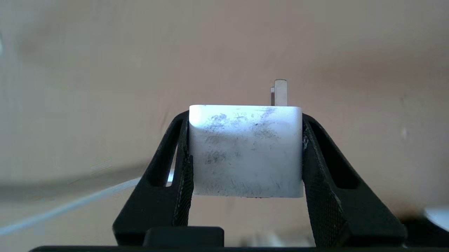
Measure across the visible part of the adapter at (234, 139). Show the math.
Real size ≈ 5.6 cm
Edges: (189, 140), (302, 138)
Size in pixels = √((302 − 189)² + (140 − 138)²) = 113 px
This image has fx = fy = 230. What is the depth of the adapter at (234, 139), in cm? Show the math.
Distance from the camera = focal length × real size / size in pixels = 230 × 5.6 / 113 = 11.4 cm
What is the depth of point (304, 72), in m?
0.259
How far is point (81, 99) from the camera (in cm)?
18.3
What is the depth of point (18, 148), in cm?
17.7
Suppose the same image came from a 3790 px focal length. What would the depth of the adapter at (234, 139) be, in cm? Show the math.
Distance from the camera = focal length × real size / size in pixels = 3790 × 5.6 / 113 = 187.8 cm
